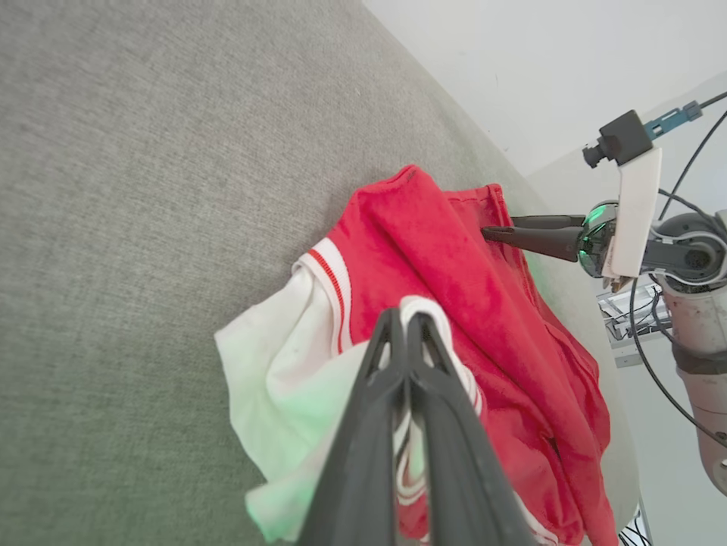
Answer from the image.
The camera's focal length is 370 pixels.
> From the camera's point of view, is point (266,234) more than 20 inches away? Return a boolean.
false
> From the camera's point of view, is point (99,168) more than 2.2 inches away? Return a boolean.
true
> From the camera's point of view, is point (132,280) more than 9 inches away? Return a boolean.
false
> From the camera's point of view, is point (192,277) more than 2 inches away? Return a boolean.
true
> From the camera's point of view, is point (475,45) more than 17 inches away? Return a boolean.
true
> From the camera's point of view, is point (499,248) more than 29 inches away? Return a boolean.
false
